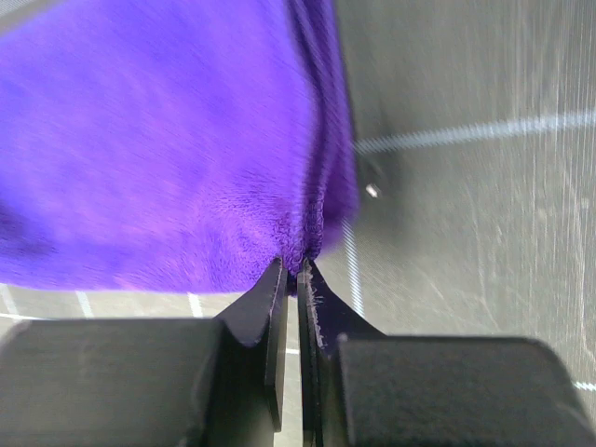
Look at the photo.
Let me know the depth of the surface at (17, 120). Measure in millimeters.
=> Roughly 211mm.
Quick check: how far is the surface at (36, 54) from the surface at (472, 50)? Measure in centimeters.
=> It comes to 21.1cm.
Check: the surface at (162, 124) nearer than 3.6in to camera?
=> No
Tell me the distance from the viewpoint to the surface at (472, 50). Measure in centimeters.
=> Roughly 12.8cm.
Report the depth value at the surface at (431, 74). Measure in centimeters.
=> Estimated at 13.5cm.
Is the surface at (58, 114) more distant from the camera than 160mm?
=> Yes
